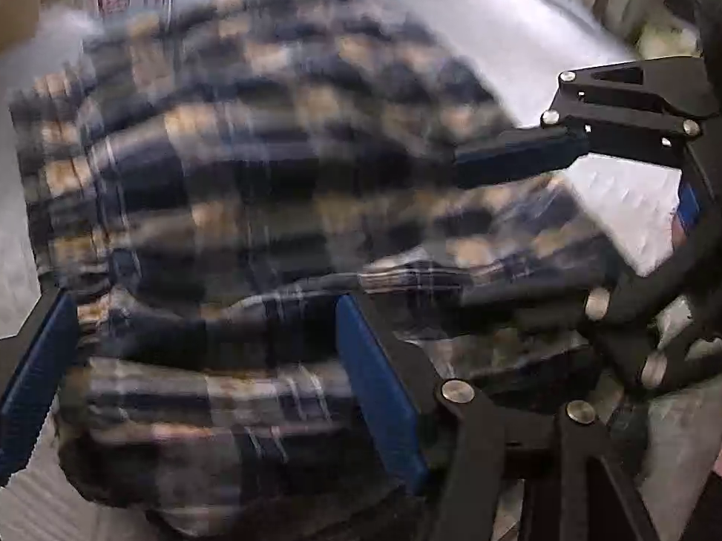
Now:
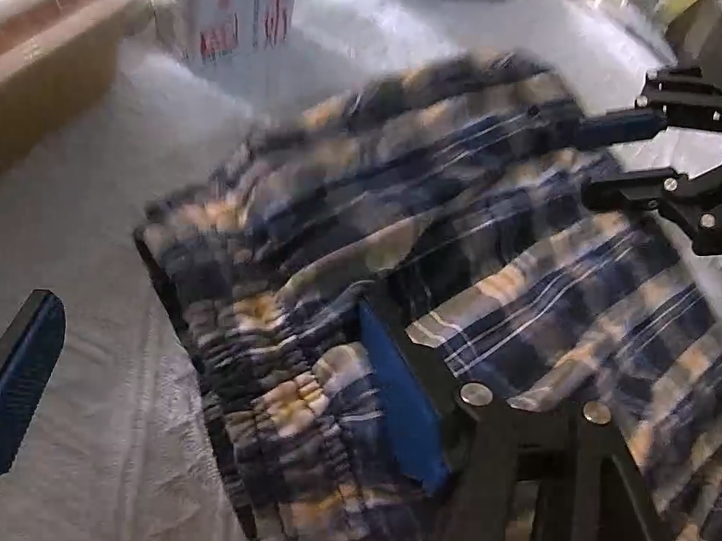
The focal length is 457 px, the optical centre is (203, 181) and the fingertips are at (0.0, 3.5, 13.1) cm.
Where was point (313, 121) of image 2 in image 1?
[135, 30]
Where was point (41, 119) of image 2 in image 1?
out of view
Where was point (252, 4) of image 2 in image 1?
out of view
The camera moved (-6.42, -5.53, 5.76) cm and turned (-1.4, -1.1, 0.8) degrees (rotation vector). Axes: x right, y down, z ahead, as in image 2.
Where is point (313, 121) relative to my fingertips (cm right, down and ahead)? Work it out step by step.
Match in image 1: (135, 30)
Lens distortion: small
Without the rotation = (135, 30) rotated by (1.4, 1.1, -0.8) degrees = (141, 19)
Parallax in x = 141 - 313 = -172 px
Pixels from centre = 141 - 203 = -62 px
Depth = (focal length * move right - pixels from centre * move ahead) / parallax = (457 * (-6.42) - (-62) * 5.76) / (-172) = (-2933.94 - (-357.12)) / (-172) = -2576.82 / (-172) = 15.0 cm
Right of the camera = (x - centre x) * depth / focal length = (313 - 203) * 15.0 / 457 = 3.6 cm
Down from the camera = (y - centre y) * depth / focal length = (121 - 181) * 15.0 / 457 = -2.0 cm
From the fingertips = (right, down, depth) - fingertips = (3.6, -2.0, 15.0) - (0.0, 3.5, 13.1) = (3.6, -5.5, 1.9) cm
Would closing now pinch that exact spot? no
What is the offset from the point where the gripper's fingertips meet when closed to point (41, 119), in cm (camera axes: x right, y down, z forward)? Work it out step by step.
Match in image 1: out of view, so can't triangulate
Estimated depth: about 18.2 cm
Right of the camera: about -6.8 cm
Down from the camera: about -2.6 cm
From the fingertips = (right, down, depth) - fingertips = (-6.8, -2.6, 18.2) - (0.0, 3.5, 13.1) = (-6.8, -6.1, 5.1) cm
Would closing now pinch that exact spot? no
